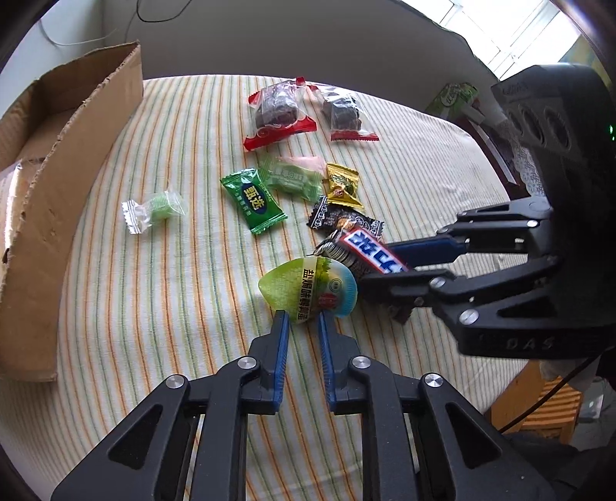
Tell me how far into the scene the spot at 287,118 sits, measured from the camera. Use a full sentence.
In this image, the depth of the spot at 287,118 is roughly 14.9 cm.
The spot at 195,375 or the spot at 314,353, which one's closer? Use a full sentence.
Between the spot at 314,353 and the spot at 195,375, the lens is nearest to the spot at 195,375.
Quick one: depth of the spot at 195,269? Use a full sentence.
In this image, the depth of the spot at 195,269 is roughly 12.3 cm.
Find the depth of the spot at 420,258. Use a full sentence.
The camera sees the spot at 420,258 at a depth of 13.8 cm.
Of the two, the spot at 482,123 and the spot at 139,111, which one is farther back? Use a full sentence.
Between the spot at 482,123 and the spot at 139,111, the greater distance from the camera belongs to the spot at 482,123.
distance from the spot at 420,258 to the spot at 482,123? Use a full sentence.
In the real scene, the spot at 420,258 and the spot at 482,123 are separated by 101.2 cm, point to point.
